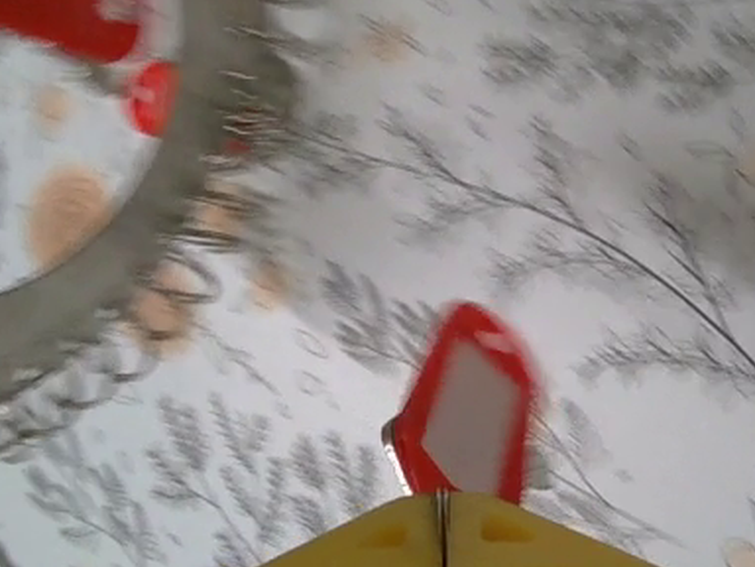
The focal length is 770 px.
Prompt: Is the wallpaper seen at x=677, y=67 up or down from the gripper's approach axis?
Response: up

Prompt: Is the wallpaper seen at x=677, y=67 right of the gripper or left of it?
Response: right

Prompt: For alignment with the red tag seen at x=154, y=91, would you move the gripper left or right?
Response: left

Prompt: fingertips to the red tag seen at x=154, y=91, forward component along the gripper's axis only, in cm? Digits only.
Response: 15.7

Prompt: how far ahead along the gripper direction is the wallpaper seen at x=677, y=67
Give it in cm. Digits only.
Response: 10.4

